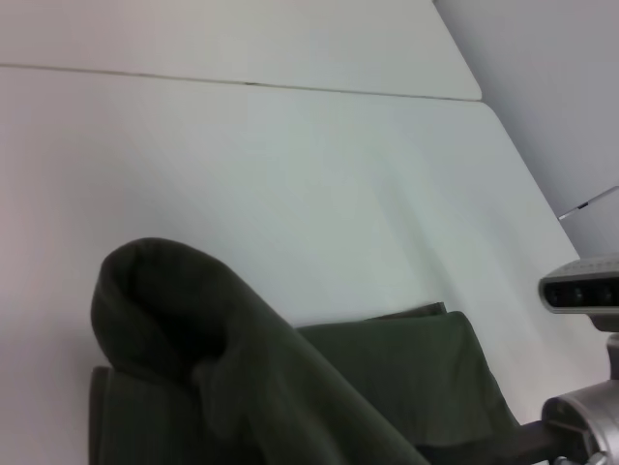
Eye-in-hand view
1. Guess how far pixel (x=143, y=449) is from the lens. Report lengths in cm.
About 29.4 cm from the camera.
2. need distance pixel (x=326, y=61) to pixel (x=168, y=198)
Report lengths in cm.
Roughly 29.6 cm.
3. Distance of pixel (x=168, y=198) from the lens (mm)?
411 mm, roughly.
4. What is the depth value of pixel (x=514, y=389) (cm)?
The camera is 56.5 cm from pixel (x=514, y=389).
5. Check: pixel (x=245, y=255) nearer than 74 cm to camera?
yep
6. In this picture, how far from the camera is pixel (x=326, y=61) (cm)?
Approximately 63.0 cm.
